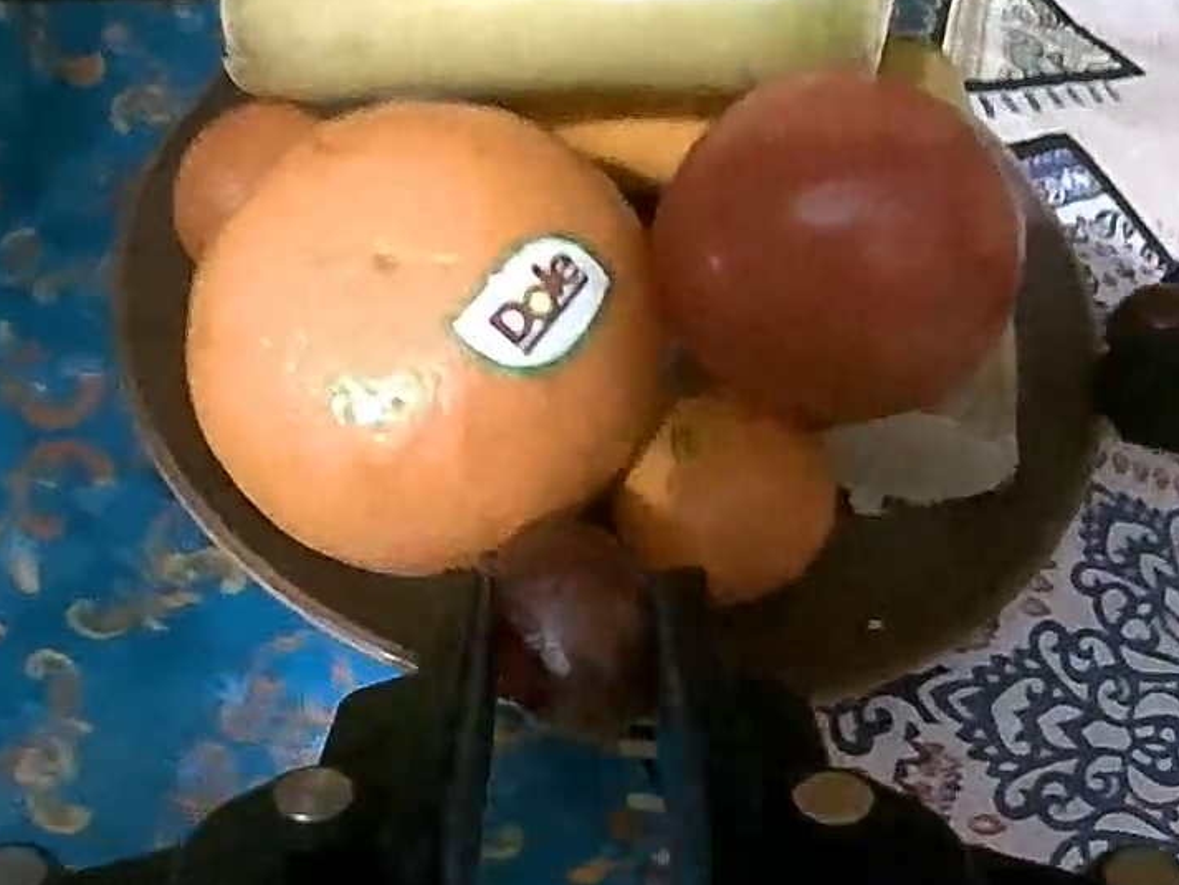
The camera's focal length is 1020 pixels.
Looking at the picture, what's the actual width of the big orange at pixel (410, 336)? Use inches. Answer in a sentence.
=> Width-wise, the big orange at pixel (410, 336) comes in at 2.4in.
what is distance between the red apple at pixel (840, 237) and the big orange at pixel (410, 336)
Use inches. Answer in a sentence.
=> The red apple at pixel (840, 237) and the big orange at pixel (410, 336) are 2.0in apart.
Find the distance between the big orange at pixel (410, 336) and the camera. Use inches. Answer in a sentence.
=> The range from the camera to the big orange at pixel (410, 336) is 4.6in.
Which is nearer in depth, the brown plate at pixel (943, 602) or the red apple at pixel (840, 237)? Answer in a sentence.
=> Weighing the brown plate at pixel (943, 602) against the red apple at pixel (840, 237) for camera distance, the nearer is the red apple.
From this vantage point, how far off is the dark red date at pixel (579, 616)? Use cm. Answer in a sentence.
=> The dark red date at pixel (579, 616) lies at roughly 11.2cm from the camera.
